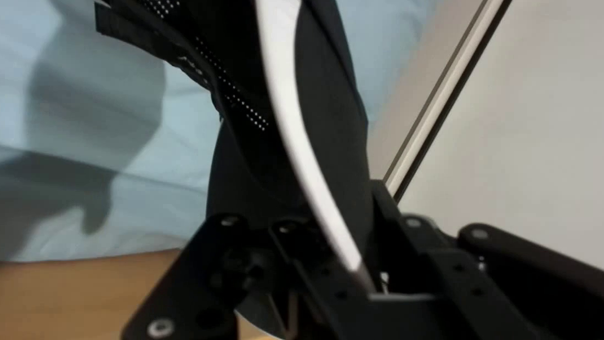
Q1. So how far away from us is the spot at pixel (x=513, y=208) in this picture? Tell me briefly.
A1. In camera coordinates, the spot at pixel (x=513, y=208) has a depth of 1.088 m.

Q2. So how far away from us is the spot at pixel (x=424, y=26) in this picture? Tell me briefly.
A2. In camera coordinates, the spot at pixel (x=424, y=26) has a depth of 0.788 m.

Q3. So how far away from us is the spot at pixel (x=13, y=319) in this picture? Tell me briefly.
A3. In camera coordinates, the spot at pixel (x=13, y=319) has a depth of 0.274 m.

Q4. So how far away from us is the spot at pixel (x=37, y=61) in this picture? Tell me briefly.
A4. In camera coordinates, the spot at pixel (x=37, y=61) has a depth of 0.294 m.

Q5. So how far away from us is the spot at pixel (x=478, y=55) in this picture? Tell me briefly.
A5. In camera coordinates, the spot at pixel (x=478, y=55) has a depth of 1.245 m.

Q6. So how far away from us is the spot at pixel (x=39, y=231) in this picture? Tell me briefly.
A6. In camera coordinates, the spot at pixel (x=39, y=231) has a depth of 0.340 m.

